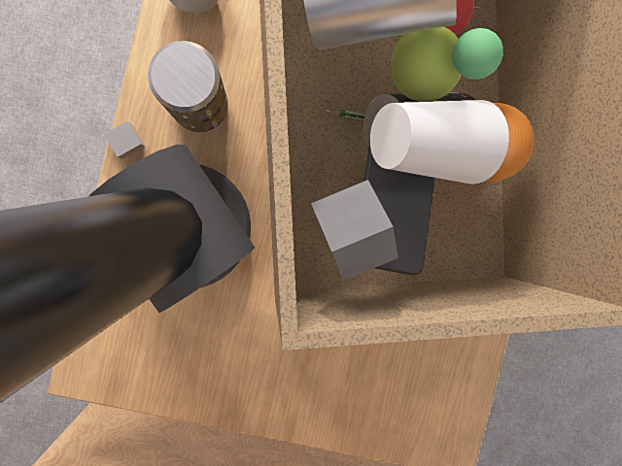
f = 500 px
- what depth is the ball at pixel (477, 53) at
- 42.4 centimetres
- Given the cup at pixel (441, 139) and the point at (392, 69), return the one closer to the camera.
- the cup at pixel (441, 139)
- Let me know whether the point at (577, 250) is farther from the camera than 20 centimetres. Write 1 for yes and 0 for no.
- 1
- Who's farther from the camera here, the point at (358, 111) or the block at pixel (356, 229)?
- the point at (358, 111)
- From the camera, how far is the mug at pixel (373, 18)?
- 39.3 centimetres
- Between the point at (15, 178) and the point at (301, 329), which is nearer the lens?
- the point at (301, 329)
- Estimate how far from the lens the point at (360, 175) is.
- 60.2 centimetres
- the depth at the point at (131, 183)?
- 41.3 centimetres
